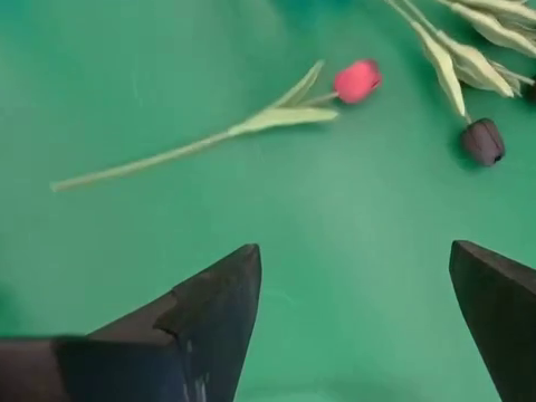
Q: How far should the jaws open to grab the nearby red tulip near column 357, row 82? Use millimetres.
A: About 31 mm.
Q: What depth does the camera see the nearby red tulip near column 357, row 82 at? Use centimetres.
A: Estimated at 34.2 cm.
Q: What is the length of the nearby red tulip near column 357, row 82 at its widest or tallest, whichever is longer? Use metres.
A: That's around 0.045 m.
